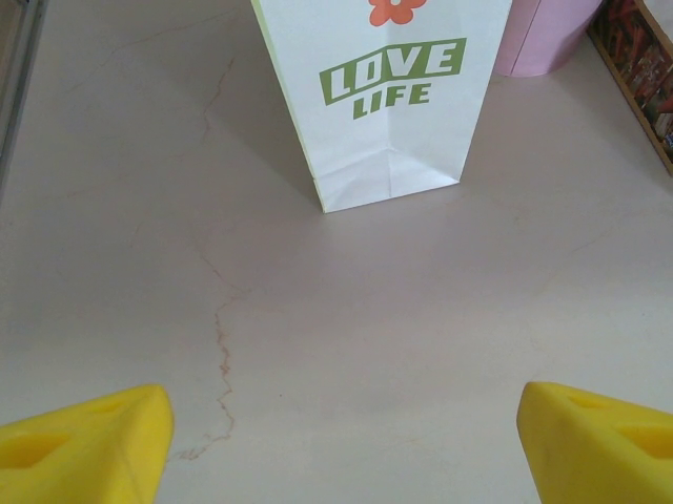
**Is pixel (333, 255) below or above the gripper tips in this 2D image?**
In the 2D image, pixel (333, 255) is above the gripper tips.

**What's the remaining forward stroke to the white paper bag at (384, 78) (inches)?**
Approx. 6.5 in.

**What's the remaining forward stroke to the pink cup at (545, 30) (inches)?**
Approx. 11.3 in.

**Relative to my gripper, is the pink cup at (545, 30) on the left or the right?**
From what I can see, right.

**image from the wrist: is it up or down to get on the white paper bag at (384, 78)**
Needs to go up.

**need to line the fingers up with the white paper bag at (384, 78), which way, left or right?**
Should be right.

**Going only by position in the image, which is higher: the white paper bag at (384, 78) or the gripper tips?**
In the image, the white paper bag at (384, 78) appears higher than the gripper tips.

